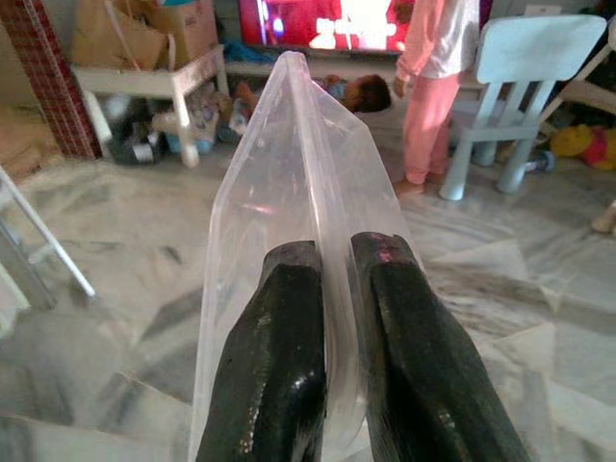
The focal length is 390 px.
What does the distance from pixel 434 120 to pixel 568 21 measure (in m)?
0.430

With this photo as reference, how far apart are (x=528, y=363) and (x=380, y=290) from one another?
1.062 m

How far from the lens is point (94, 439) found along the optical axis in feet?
2.703

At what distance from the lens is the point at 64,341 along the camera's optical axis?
1000mm

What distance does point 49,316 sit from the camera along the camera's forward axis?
1.066m

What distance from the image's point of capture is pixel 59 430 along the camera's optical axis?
83.9cm

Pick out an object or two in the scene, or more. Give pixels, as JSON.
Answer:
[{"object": "clear container", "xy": [290, 192]}]

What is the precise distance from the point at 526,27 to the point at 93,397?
57.29 inches

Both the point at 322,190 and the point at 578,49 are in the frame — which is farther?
the point at 578,49

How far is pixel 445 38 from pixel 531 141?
0.528 m

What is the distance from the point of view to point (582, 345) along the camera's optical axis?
976mm

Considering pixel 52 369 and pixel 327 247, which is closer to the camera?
pixel 327 247

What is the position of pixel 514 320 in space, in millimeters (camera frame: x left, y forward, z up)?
(-550, 1036, -246)

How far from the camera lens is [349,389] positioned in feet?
0.251

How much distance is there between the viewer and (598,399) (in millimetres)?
876

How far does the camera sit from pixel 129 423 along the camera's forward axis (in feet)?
2.776

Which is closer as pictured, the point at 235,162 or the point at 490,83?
the point at 235,162

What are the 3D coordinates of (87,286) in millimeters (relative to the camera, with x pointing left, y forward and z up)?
(623, 1098, -166)
